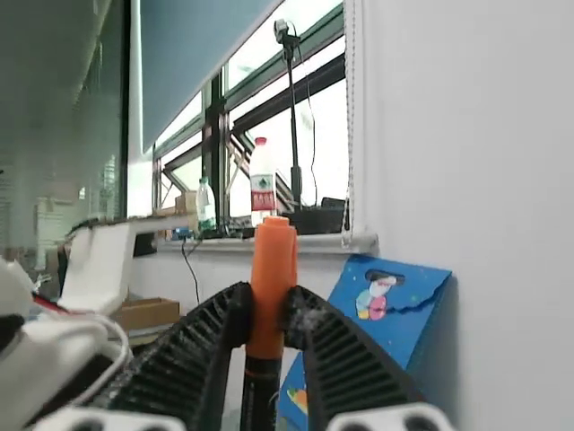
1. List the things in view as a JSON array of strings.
["black gripper fingers", "orange and black marker-like object", "plastic bottles", "windows", "windowsill", "camera-like device on a stand", "window blind", "beaded chain", "blue bag-like item with a cartoon picture", "cardboard box", "white wall"]
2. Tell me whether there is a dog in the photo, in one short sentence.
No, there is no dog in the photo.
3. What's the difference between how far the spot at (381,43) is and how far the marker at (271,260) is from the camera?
52 cm
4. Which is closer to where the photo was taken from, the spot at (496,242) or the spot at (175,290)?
The spot at (496,242)
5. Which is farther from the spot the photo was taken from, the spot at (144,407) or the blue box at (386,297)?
The blue box at (386,297)
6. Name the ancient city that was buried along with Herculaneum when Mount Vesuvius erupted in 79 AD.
Pompeii
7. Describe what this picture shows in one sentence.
A black gripper holds an upright orange and black marker-like object in a room with white walls, a windowsill with bottles on it, and a blue bag-like item with a cartoon picture leaning against the wall.
